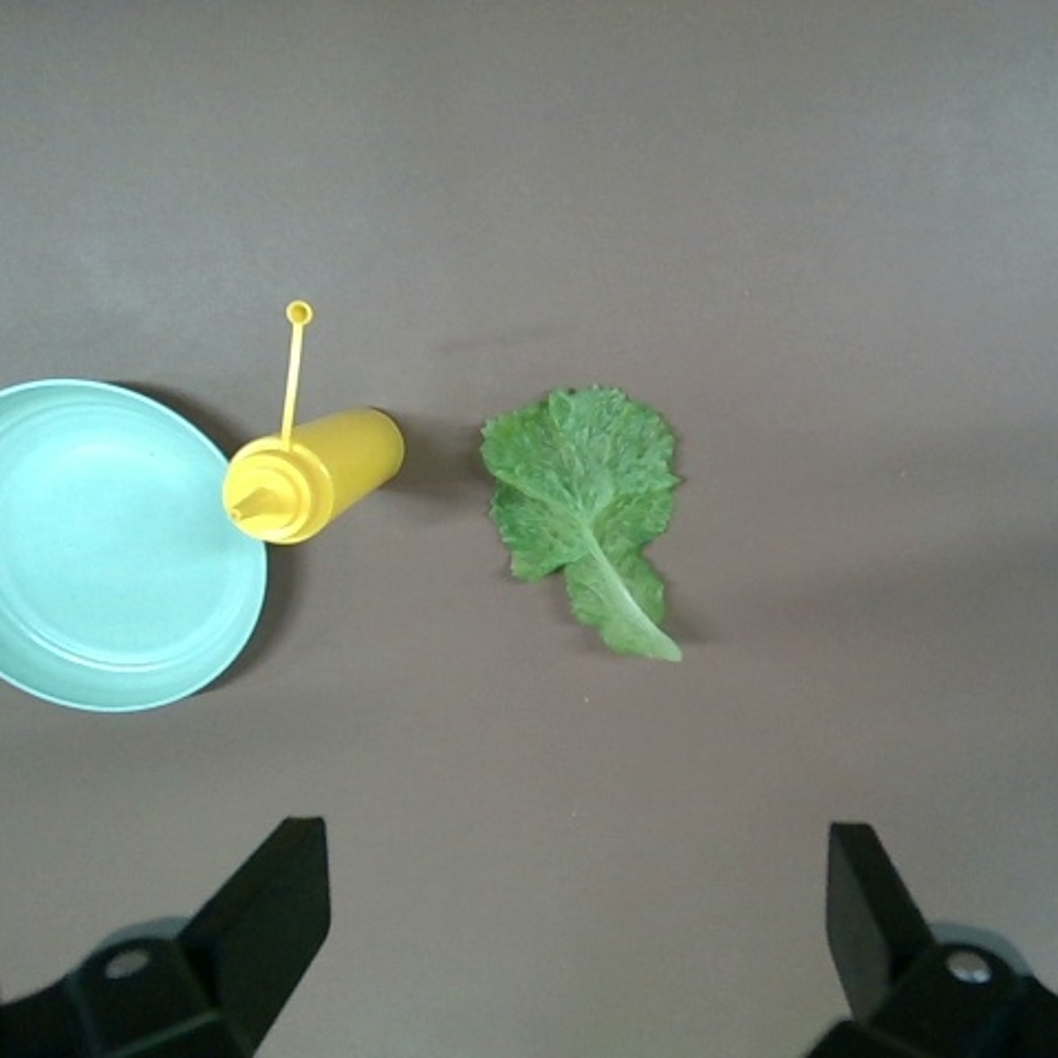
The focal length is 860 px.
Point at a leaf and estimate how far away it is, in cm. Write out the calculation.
Pixel: (580, 457)
Endpoints: (578, 391), (581, 620)
Apparent size = √((581 − 578)² + (620 − 391)²) = 229 px
Physical size ≈ 13.5 cm
Depth = focal length × physical size / apparent size = 860 × 13.5 / 229 = 50.7 cm
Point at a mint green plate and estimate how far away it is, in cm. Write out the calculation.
Pixel: (95, 578)
Endpoints: (99, 384), (99, 710)
Apparent size = 710 − 384 = 326 px
Physical size ≈ 19.6 cm
Depth = focal length × physical size / apparent size = 860 × 19.6 / 326 = 51.7 cm
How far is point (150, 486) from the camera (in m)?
0.50
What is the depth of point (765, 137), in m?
0.47
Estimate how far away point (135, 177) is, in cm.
46.7
